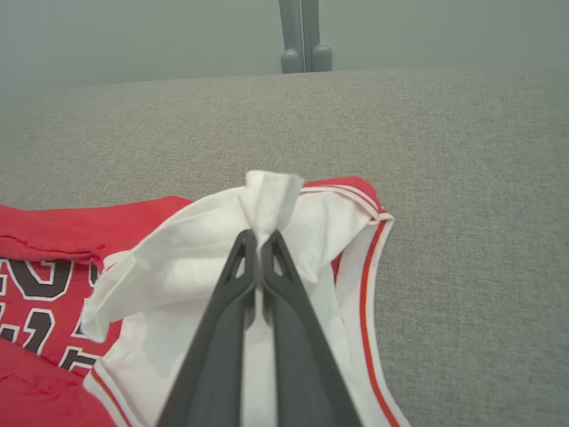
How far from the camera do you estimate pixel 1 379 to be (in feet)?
0.52

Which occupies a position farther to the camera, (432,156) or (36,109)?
(36,109)

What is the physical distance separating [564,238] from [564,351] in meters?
0.07

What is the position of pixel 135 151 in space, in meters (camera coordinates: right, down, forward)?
(-0.147, -0.062, 0.288)

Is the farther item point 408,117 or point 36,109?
point 36,109

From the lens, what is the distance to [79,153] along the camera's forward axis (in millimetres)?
301

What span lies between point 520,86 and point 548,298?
0.657 feet

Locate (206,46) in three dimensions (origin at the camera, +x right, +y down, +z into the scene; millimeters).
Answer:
(-160, -344, 613)

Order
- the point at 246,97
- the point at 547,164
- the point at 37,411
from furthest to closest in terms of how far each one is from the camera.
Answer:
the point at 246,97 > the point at 547,164 > the point at 37,411

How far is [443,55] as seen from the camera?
540 millimetres

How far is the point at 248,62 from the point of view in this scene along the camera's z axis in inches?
24.64

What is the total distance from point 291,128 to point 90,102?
0.908ft

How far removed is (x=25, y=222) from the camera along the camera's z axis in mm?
211

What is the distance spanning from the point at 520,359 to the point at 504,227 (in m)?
0.08

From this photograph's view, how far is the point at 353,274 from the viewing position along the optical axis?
0.619ft

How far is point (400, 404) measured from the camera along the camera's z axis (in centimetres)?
15.4

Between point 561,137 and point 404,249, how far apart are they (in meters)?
0.16

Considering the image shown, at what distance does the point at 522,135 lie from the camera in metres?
0.25

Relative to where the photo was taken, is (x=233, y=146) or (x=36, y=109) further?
(x=36, y=109)

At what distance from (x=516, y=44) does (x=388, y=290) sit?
52.4cm

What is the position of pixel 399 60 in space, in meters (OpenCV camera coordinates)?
(0.203, -0.271, 0.567)

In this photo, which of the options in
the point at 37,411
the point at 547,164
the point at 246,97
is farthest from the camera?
the point at 246,97

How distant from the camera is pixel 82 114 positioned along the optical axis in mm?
349
